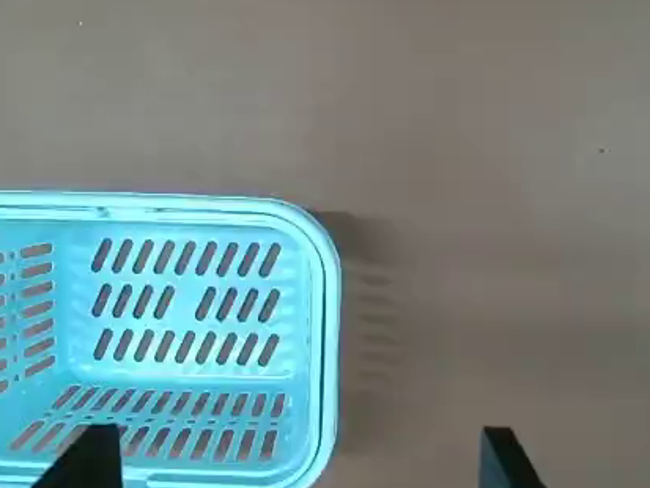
Along the camera's viewing axis, the light-blue basket seen at (128,342) is 64.5 cm out.
The spot at pixel (587,77) lies at roughly 59.6 cm from the camera.
The spot at pixel (33,158) lies at roughly 62.9 cm from the camera.
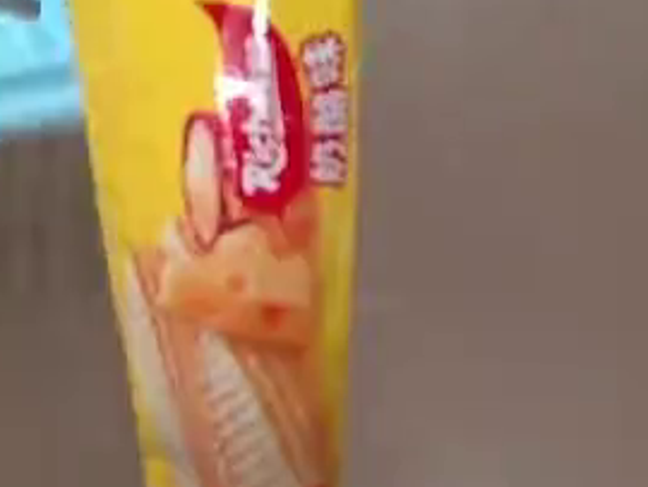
Along the camera's viewing axis, the red oval logo seen at (262,121) is 9.6 cm out.
The spot at pixel (327,207) lies at roughly 10.2 cm from the camera.
The spot at pixel (198,380) lies at roughly 10.3 cm from the camera.
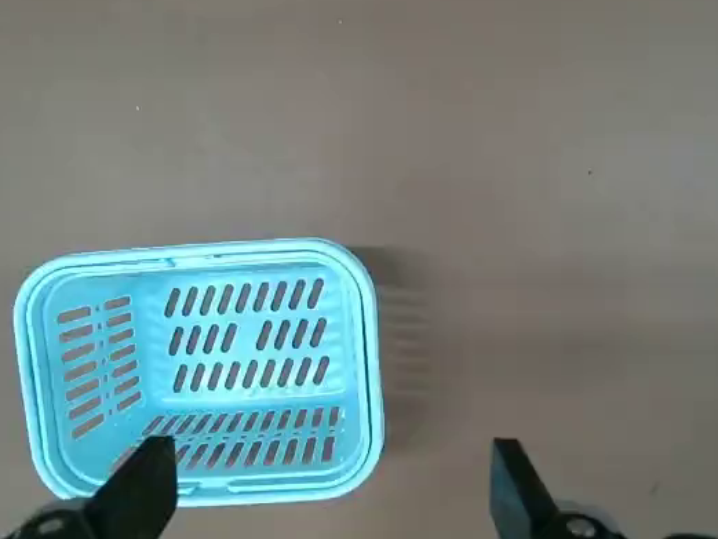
Along the camera's viewing axis, the light-blue basket seen at (197,258) is 47.1 cm out.
The spot at pixel (24,354) lies at roughly 47.7 cm from the camera.
The spot at pixel (116,82) lies at roughly 63.3 cm from the camera.
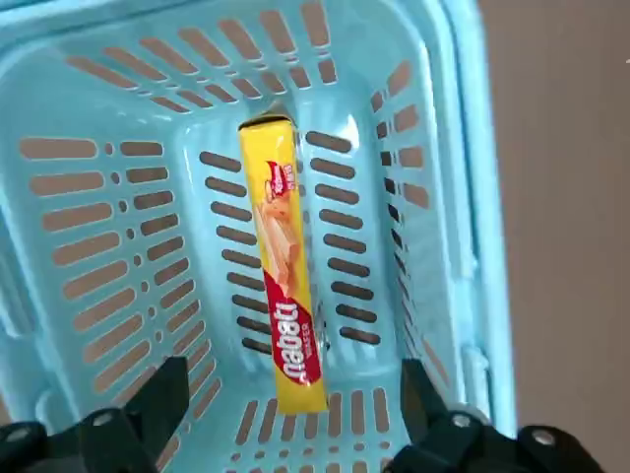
Along the camera's viewing axis, the spot at pixel (452,49) is 13.7 cm out.
The yellow packet seen at (284,305) lies at roughly 24.4 cm from the camera.
The spot at pixel (288,43) lies at roughly 20.4 cm from the camera.
